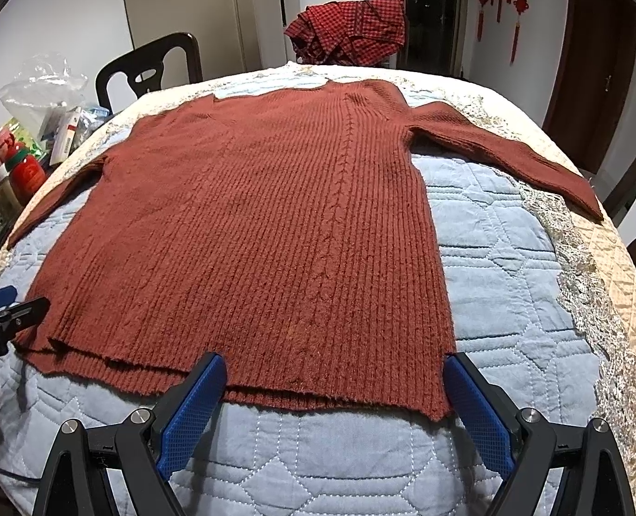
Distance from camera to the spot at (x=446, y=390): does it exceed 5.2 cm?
Yep
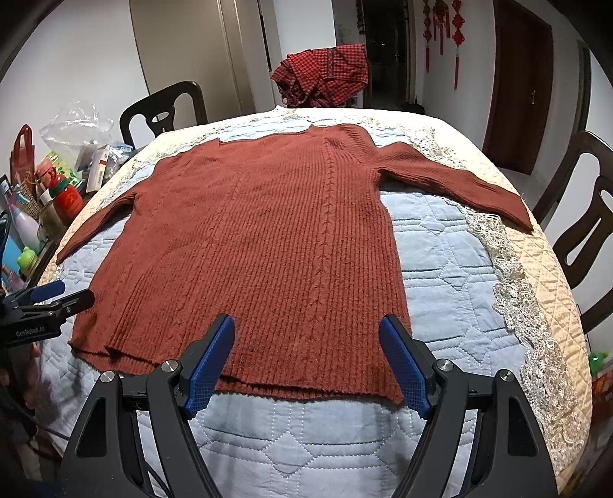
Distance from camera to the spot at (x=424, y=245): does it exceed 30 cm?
Nope
